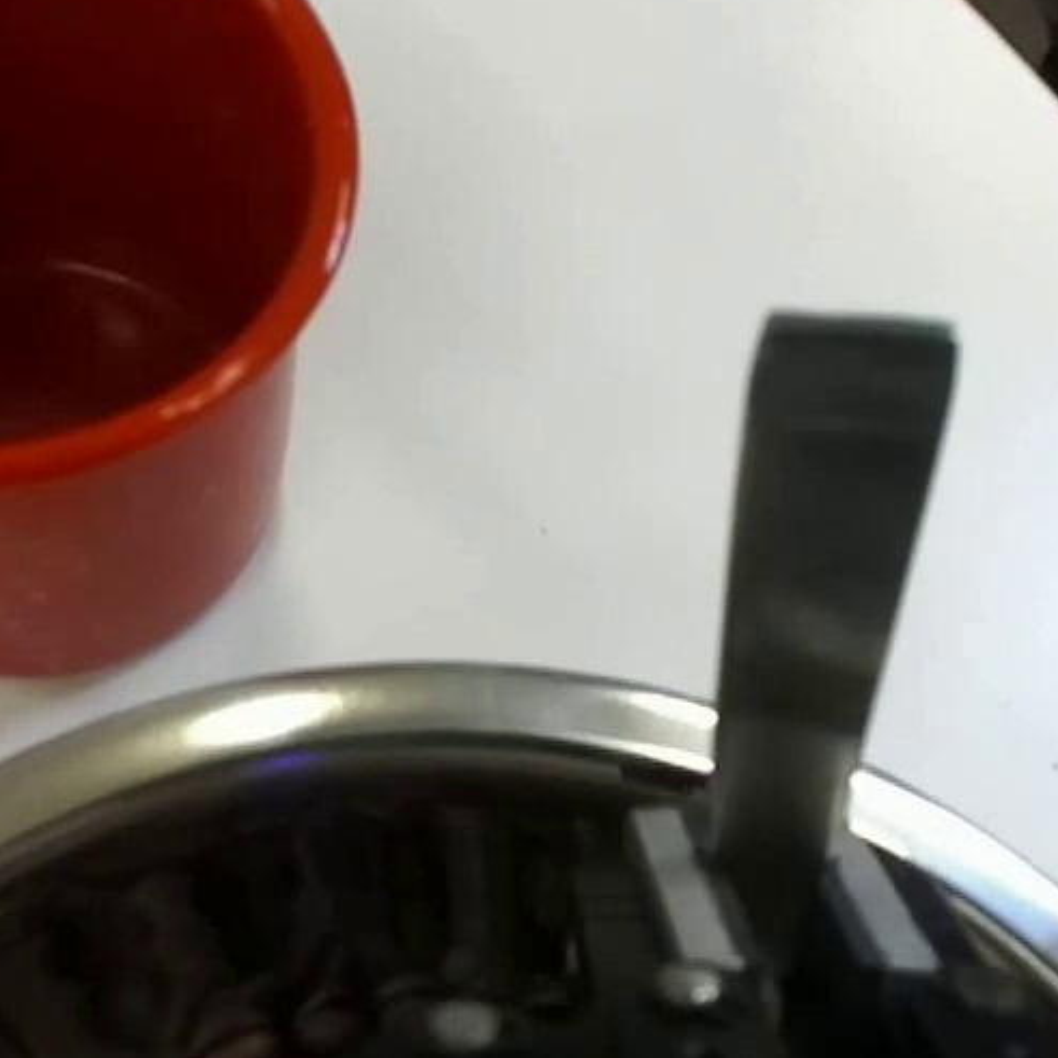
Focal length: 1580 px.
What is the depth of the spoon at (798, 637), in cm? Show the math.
True size ≈ 1.4 cm
Edges: (722, 627), (889, 651)
Apparent size = √((889 − 722)² + (651 − 627)²) = 169 px
Depth = focal length × true size / apparent size = 1580 × 1.4 / 169 = 13.1 cm
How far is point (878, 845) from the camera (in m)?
0.17
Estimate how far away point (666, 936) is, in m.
0.14
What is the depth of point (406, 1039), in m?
0.12
